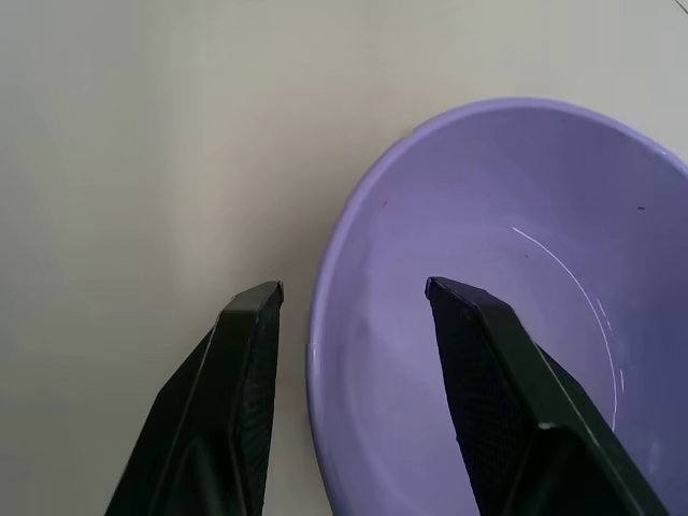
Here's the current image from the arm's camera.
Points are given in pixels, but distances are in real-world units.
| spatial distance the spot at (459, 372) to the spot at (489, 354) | 1.5 centimetres |
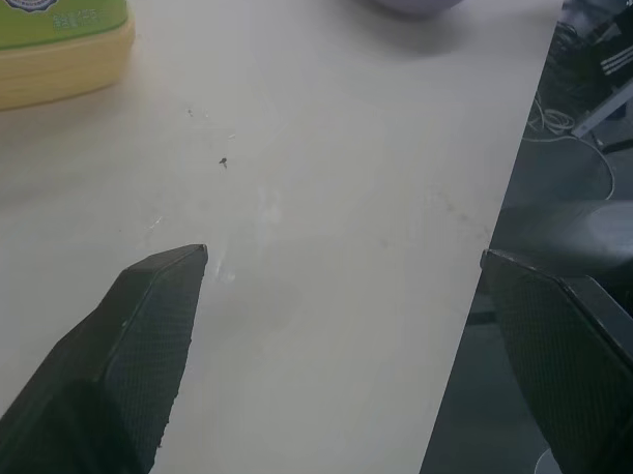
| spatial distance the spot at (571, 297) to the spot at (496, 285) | 2.5 centimetres |
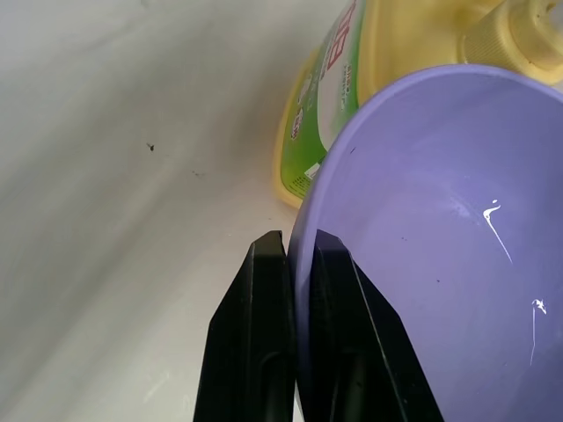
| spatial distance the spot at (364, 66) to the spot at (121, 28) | 20.2 centimetres |
